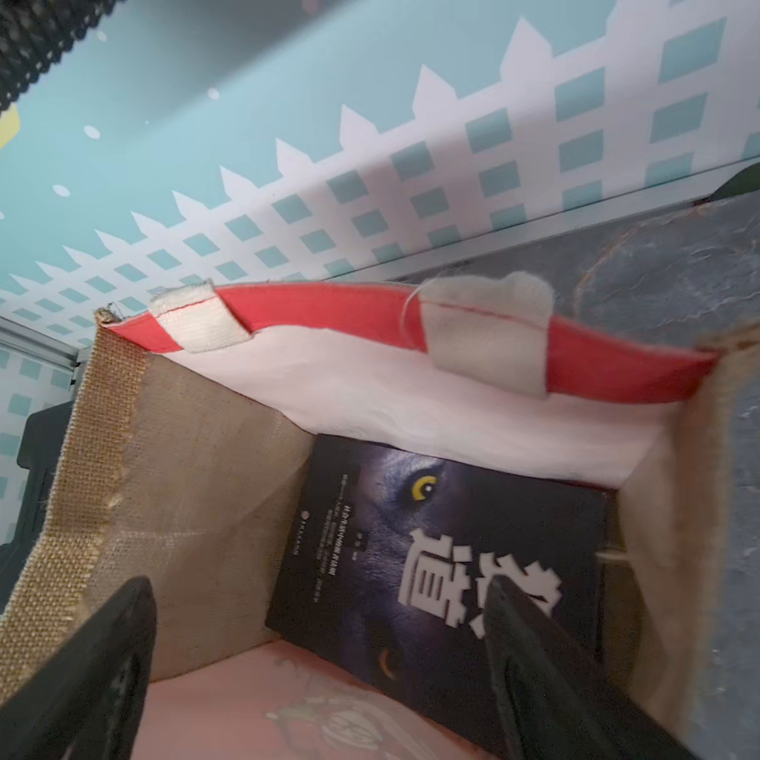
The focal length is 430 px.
| in-plane offset from the gripper axis to the canvas bag seen at (448, 368) | Right 4 centimeters / up 2 centimeters |
| jaw tip to the black book seen at (410, 526) distance | 23 centimeters |
